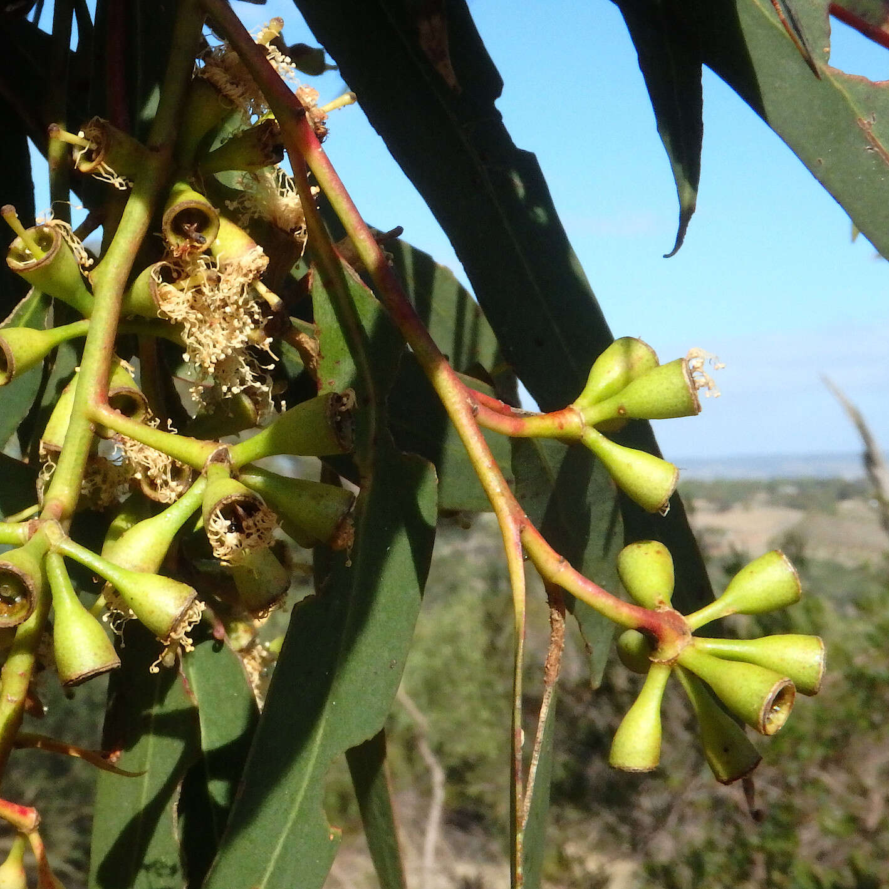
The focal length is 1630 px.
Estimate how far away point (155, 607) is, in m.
0.166
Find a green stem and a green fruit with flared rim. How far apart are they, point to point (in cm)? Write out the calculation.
Green stem: at (156, 436), depth ≈ 17.9 cm
Green fruit with flared rim: at (76, 631), depth ≈ 16.3 cm
Difference in the image plane ≈ 2.1 cm
Depth difference = 17.9 − 16.3 = 1.6 cm
Total distance = √(difference in the image plane² + depth difference²) = √(2.1² + 1.6²) = 2.6 cm
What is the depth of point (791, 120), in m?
0.219
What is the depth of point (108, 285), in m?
0.193
